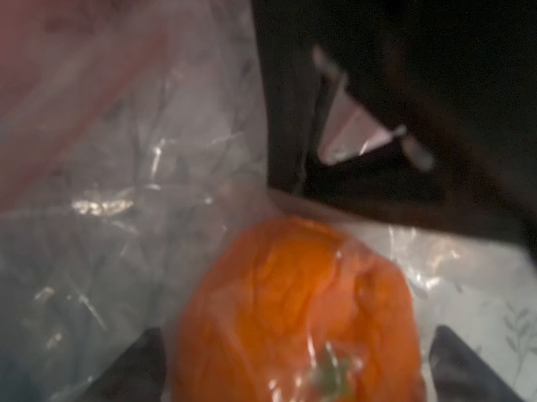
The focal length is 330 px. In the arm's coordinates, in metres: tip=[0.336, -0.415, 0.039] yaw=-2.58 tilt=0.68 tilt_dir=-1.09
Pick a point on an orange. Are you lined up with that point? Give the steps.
Orange: pixel (298, 320)
Spot straight below the gripper: (296, 341)
Offset right in the image ≈ -0.002 m
Offset up in the image ≈ 0.010 m
Image right, in the arm's axes = (cos(yaw), sin(yaw)) = (cos(-2.58), sin(-2.58)) = (-0.846, -0.533)
Image up, in the arm's axes = (-sin(yaw), cos(yaw)) = (0.533, -0.846)
Move = offset right × image right + offset up × image up = -0.002 × (-0.846, -0.533) + 0.010 × (0.533, -0.846) = (0.007, -0.007) m
Target = tip + move = (0.336, -0.415) + (0.007, -0.007) = (0.343, -0.422) m
Length of the move = √(0.007² + (-0.007)²) = 0.010 m
Lined up (within 0.02 m)? 0.010 < 0.02, so yes
